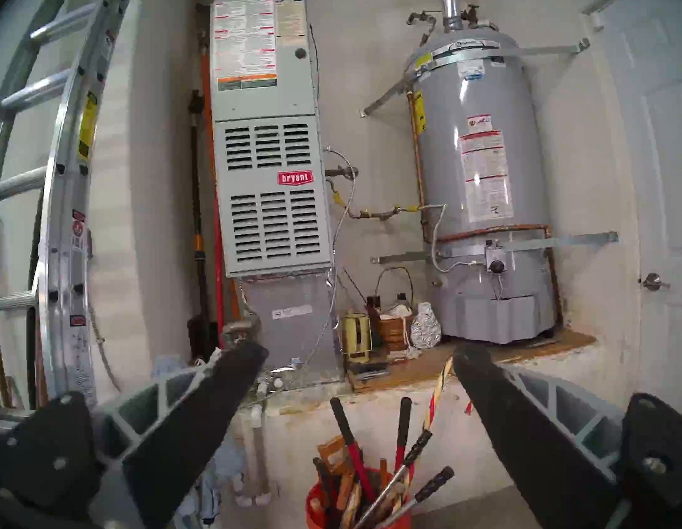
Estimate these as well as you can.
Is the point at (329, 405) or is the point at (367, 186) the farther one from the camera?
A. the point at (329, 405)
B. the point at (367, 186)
B. the point at (367, 186)
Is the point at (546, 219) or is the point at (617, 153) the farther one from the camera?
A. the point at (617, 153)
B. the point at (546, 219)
B. the point at (546, 219)
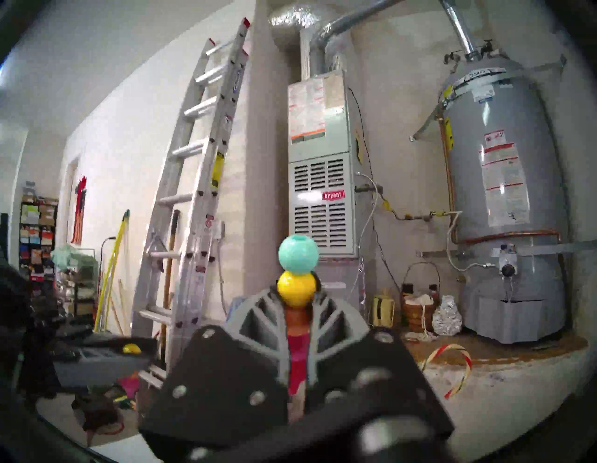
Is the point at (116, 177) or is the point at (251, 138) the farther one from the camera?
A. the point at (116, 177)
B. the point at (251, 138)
A. the point at (116, 177)
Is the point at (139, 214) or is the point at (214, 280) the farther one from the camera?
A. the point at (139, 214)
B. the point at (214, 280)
A. the point at (139, 214)
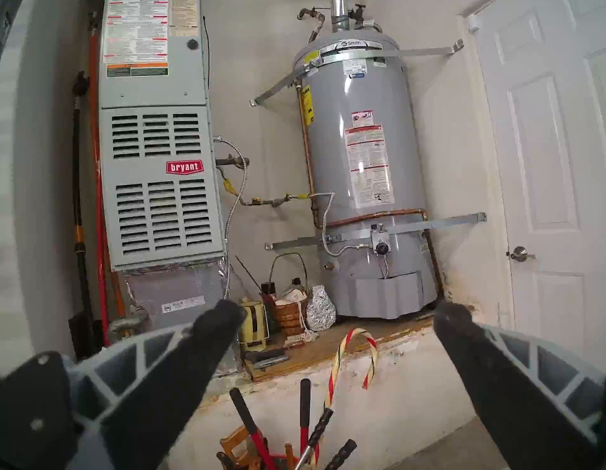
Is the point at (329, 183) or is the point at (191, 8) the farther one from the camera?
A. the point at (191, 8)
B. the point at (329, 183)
B. the point at (329, 183)
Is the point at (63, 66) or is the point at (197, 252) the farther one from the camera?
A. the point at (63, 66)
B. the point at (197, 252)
A. the point at (63, 66)
